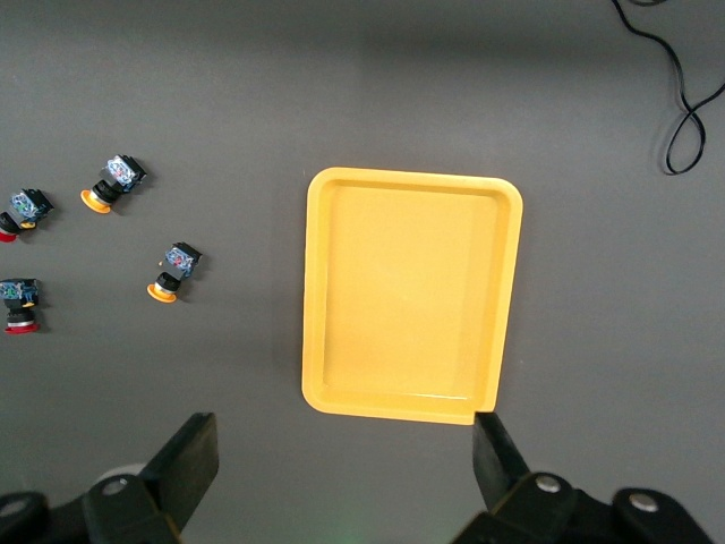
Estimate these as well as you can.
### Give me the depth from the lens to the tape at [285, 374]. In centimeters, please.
no tape in this image

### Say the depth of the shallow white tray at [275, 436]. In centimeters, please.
not found

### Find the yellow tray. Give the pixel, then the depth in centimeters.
[407, 295], 59.7 cm

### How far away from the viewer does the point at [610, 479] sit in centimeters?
64.3

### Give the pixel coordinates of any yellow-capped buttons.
[113, 183]

